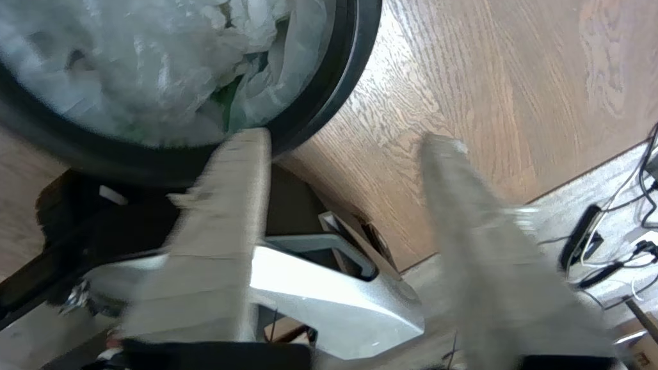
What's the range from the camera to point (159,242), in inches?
Approximately 17.8 in.
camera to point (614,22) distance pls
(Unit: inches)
Roughly 26.4 in.
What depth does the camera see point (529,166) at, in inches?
I'd estimate 35.2 in.
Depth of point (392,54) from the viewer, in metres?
The depth is 0.612 m.
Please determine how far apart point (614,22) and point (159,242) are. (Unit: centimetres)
75.5 cm
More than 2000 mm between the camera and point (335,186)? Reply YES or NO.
NO
